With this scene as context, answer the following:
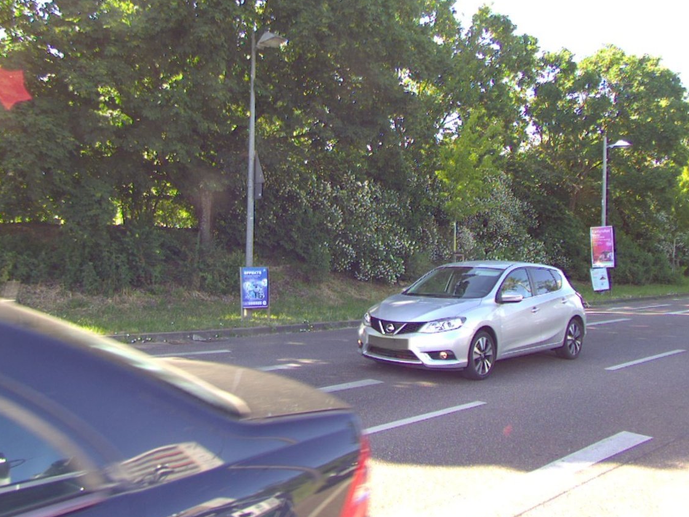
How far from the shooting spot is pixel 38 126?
36.0 ft

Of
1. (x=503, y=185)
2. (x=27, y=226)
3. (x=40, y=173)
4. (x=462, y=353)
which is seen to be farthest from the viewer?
(x=503, y=185)

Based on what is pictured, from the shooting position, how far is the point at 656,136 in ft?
96.9

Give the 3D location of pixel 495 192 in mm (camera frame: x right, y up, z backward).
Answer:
(6550, 2804, -28109)

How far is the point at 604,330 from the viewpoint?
14.0 m

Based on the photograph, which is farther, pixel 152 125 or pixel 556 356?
pixel 152 125

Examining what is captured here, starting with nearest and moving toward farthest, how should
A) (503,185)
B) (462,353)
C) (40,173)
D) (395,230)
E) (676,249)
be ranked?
(462,353) < (40,173) < (395,230) < (503,185) < (676,249)

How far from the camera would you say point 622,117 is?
31.7 m

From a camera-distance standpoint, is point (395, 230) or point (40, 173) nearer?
point (40, 173)

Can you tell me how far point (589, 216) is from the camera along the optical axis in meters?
36.3

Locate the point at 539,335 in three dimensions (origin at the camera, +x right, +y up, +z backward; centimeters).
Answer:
(276, -106, -924)

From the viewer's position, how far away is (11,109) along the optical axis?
11003mm

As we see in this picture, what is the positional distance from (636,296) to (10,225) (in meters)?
23.2

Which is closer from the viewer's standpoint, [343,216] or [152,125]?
[152,125]

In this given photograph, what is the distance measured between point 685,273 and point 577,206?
27.2 ft

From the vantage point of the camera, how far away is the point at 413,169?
81.0ft

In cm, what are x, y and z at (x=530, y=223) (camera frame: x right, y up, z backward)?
(880, 164, -3083)

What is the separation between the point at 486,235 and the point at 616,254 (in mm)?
8503

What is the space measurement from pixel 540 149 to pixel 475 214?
1167cm

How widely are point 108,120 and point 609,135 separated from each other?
24551mm

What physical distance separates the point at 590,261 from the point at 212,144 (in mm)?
21665

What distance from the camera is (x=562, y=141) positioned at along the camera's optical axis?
36184 mm

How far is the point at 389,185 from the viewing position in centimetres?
2529
